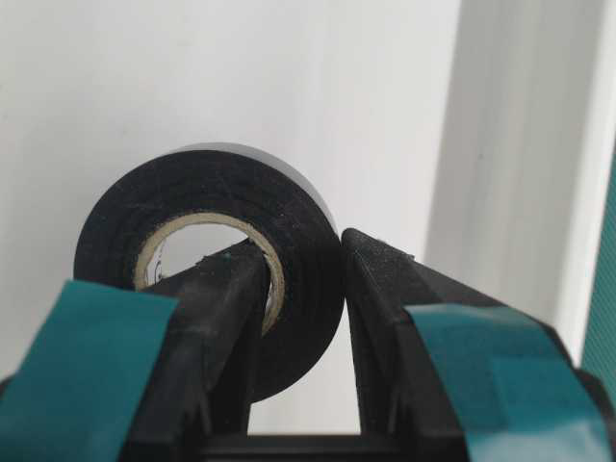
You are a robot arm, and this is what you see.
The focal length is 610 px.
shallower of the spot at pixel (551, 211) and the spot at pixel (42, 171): the spot at pixel (551, 211)
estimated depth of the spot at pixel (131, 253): 0.140 metres
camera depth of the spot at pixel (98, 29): 0.212 metres
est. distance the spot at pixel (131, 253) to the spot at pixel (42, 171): 0.094 metres
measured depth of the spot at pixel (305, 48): 0.210 metres
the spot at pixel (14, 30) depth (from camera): 0.212 metres
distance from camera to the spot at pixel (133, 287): 0.142 metres
